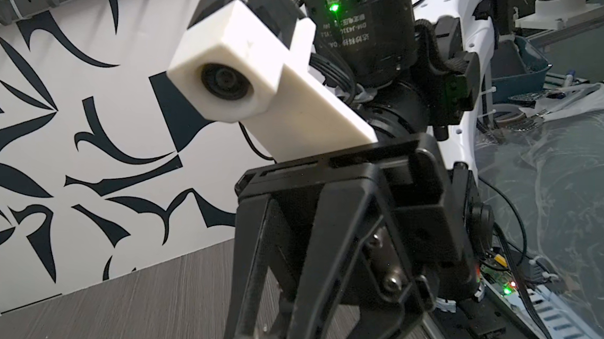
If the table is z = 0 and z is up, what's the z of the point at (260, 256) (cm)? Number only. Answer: 26.4
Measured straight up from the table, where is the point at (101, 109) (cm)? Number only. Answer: 26.1
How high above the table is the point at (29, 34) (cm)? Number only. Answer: 40.1
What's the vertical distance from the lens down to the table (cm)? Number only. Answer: 35.0
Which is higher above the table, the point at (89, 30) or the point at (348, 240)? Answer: point at (89, 30)
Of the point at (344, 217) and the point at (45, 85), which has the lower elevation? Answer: point at (344, 217)
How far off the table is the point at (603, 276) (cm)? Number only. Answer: 0.0
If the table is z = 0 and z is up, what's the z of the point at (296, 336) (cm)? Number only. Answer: 25.3
